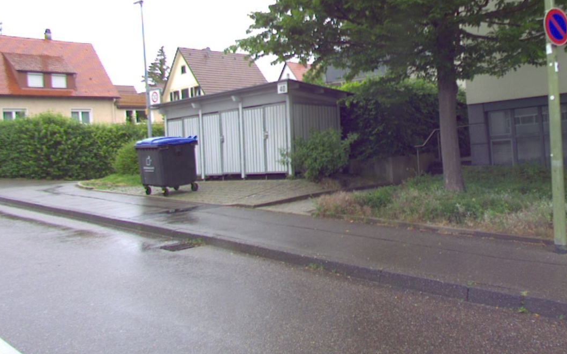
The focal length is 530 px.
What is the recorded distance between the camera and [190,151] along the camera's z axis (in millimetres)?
12812

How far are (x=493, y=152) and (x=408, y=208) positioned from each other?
19.4 ft

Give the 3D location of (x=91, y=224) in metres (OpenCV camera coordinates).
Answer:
(-3.44, 0.82, 10.44)

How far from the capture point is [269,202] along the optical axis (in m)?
10.3

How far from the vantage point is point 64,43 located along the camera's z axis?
158ft

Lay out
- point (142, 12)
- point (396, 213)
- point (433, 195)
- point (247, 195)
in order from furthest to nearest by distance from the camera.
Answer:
point (142, 12)
point (247, 195)
point (433, 195)
point (396, 213)

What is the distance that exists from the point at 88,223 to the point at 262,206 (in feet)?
10.6

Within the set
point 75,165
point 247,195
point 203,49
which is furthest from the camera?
point 203,49

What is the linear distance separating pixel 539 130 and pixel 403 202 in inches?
231

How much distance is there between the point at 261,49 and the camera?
1057 centimetres

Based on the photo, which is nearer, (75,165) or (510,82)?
(510,82)

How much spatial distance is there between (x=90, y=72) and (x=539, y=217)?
1811 inches

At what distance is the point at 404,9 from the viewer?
25.1 feet

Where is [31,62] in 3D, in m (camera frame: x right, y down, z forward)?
(-19.47, -8.77, 44.20)

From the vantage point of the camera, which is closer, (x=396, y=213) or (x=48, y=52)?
(x=396, y=213)

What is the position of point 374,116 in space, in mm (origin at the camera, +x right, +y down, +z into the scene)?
(2288, -1476, 13176)

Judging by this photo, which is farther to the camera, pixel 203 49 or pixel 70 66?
pixel 203 49

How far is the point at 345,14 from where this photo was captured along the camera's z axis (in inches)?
332

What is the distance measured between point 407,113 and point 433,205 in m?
5.92

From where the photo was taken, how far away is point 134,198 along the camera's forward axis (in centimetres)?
1283

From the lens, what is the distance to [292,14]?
8778mm

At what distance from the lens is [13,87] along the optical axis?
1656 inches

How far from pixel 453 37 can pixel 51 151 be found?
18916 mm
